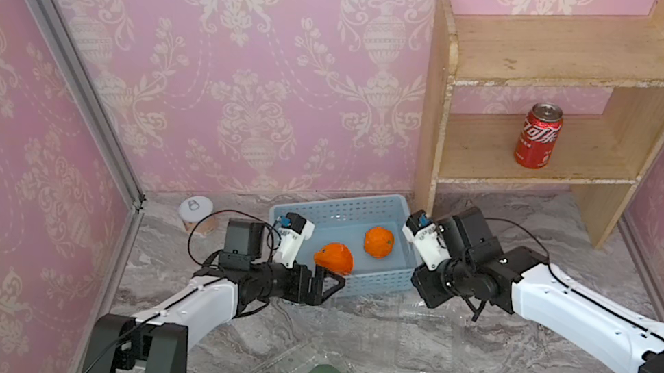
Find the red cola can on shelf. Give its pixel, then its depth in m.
(534, 150), 0.950 m
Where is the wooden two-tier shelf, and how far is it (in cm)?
(606, 157), 99.8 cm
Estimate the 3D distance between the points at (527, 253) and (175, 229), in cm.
81.0
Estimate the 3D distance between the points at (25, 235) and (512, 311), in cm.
78.8
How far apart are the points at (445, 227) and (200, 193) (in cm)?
73.7
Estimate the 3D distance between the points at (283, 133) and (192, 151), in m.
0.22
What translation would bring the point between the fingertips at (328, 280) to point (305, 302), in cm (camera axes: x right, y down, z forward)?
-3.3, 3.0, -9.0
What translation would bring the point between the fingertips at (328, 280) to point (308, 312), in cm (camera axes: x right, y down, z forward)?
-4.4, 7.0, 8.7
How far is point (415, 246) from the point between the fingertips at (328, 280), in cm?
19.8
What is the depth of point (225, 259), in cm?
77.5
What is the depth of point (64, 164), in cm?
98.3
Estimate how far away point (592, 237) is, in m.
1.14
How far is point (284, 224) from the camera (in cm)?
86.7
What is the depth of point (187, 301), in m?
0.61
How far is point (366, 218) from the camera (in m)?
1.15
